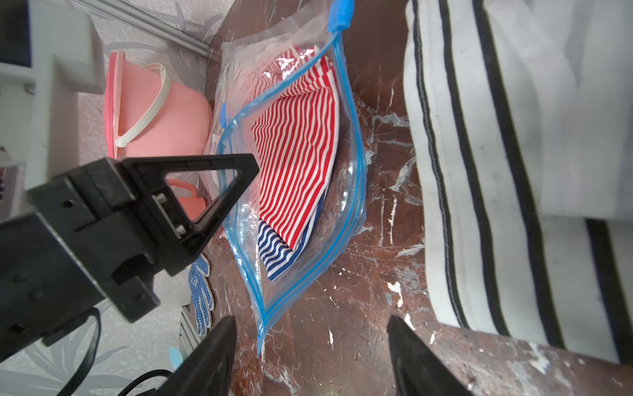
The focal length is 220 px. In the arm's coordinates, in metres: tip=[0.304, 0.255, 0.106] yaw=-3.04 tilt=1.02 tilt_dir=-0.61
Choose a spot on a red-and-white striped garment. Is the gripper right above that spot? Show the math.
Red-and-white striped garment: pixel (295, 129)
Going straight down, the gripper lands at: (417, 289)
Gap right in the picture: about -0.117 m
Gap up in the picture: about 0.143 m
Picture right, in the arm's axes = (cos(yaw), sin(yaw)) = (cos(-3.04), sin(-3.04)) = (-0.995, -0.101)
Picture up, in the arm's axes = (-sin(yaw), cos(yaw)) = (0.101, -0.995)
Move = gap right * picture right + gap up * picture up = -0.117 * (-0.995, -0.101) + 0.143 * (0.101, -0.995) = (0.131, -0.130) m
New position = tip + move = (0.304, 0.255) + (0.131, -0.130) = (0.435, 0.125) m
Length of the move = sqrt(0.131^2 + (-0.130)^2) = 0.185 m
Lined up (within 0.02 m)? 0.185 >= 0.02, so no
